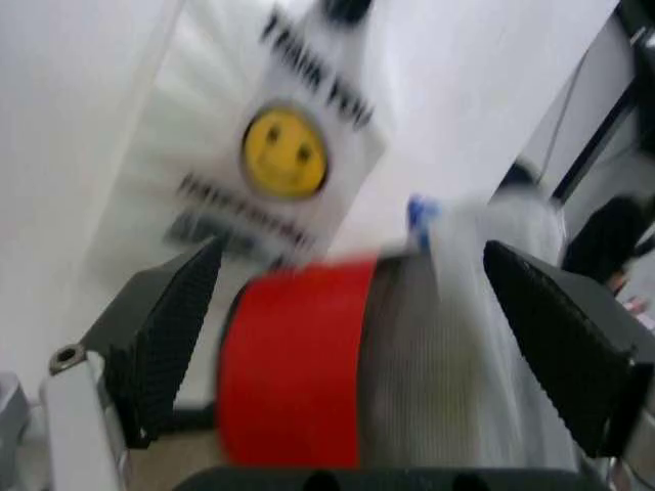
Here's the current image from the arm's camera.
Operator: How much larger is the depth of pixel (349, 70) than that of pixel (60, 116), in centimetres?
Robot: Depth difference is 10.7 centimeters.
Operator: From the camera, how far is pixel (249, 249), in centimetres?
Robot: Its depth is about 43.8 centimeters.
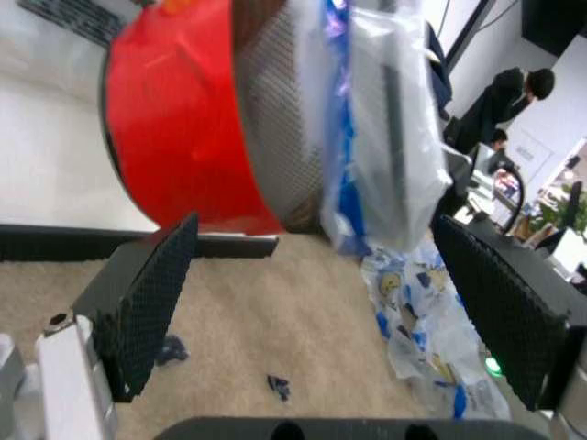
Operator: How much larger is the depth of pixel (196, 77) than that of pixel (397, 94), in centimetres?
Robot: Depth difference is 4.7 centimeters.
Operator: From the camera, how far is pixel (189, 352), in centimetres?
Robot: Its depth is about 52.0 centimeters.
